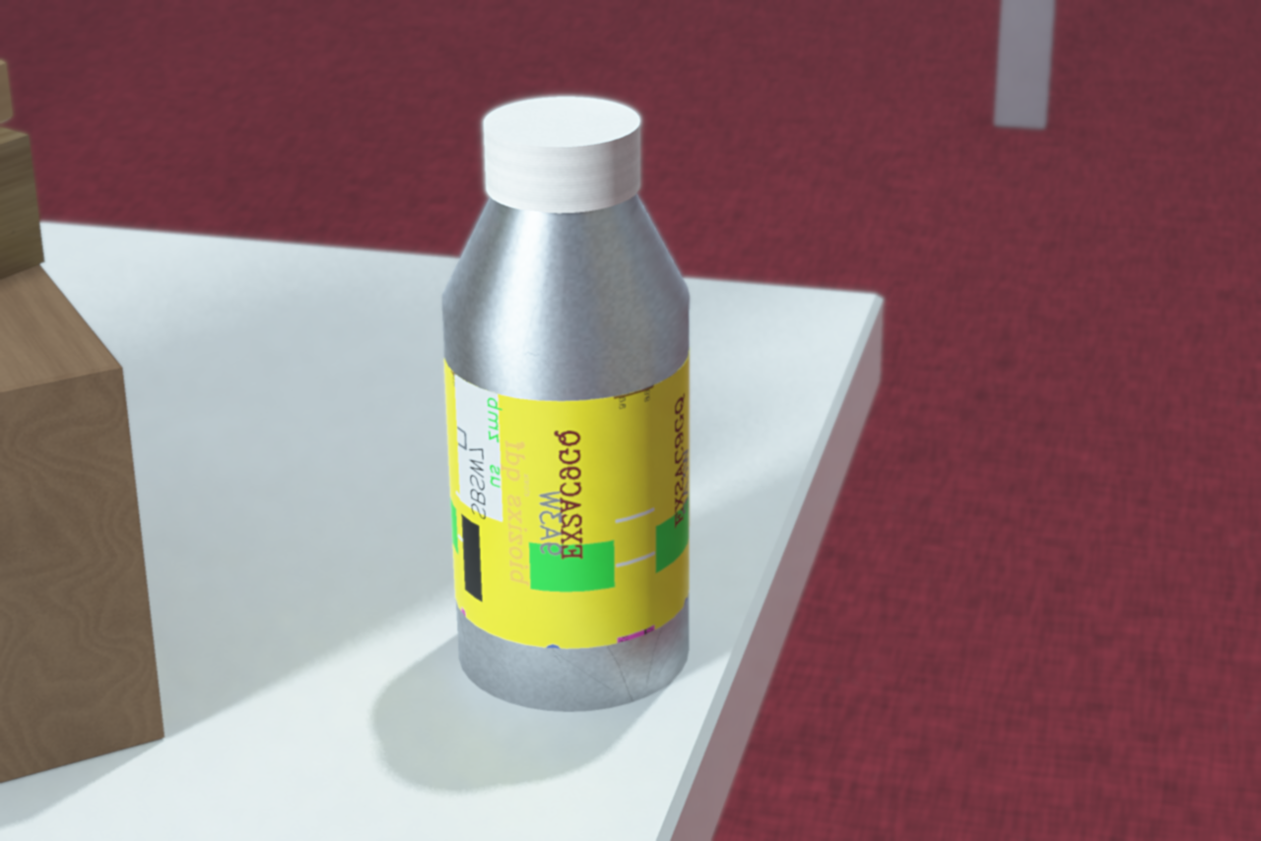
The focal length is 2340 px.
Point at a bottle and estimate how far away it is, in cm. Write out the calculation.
Position in the image: (568, 419)
Edge pixels: (561, 96), (572, 711)
Size in pixels = √((572 − 561)² + (711 − 96)²) = 615 px
Real size ≈ 12.3 cm
Distance = focal length × real size / size in pixels = 2340 × 12.3 / 615 = 46.8 cm
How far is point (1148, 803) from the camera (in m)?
1.761
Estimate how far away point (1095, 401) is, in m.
2.396
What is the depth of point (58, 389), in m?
0.427
